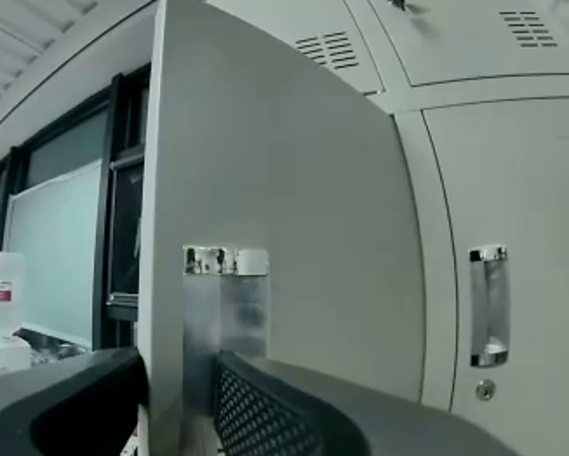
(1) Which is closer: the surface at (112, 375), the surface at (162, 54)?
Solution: The surface at (112, 375), I think.
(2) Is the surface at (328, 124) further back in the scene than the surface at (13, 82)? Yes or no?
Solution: no
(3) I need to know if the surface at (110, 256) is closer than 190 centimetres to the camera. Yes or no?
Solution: yes
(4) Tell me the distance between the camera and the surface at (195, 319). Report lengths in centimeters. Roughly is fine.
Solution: Roughly 9 centimetres from the viewpoint.
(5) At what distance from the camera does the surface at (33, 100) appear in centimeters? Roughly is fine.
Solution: Around 134 centimetres.
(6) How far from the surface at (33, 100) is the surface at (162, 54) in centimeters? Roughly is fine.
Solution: ~244 centimetres
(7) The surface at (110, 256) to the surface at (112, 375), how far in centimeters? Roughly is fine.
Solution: ~144 centimetres
